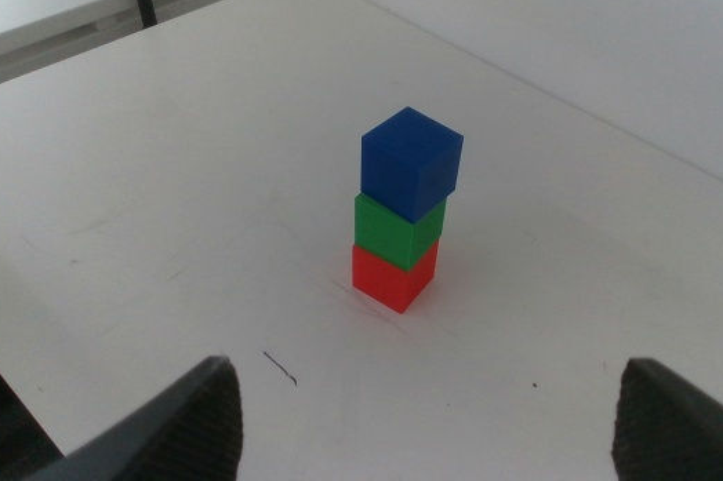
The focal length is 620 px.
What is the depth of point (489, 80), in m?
0.773
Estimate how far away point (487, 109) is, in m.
0.730
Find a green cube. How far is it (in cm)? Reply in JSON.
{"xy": [393, 239], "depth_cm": 45.6}
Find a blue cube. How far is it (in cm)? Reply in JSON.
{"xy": [413, 148], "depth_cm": 41.4}
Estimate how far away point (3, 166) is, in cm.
61.0
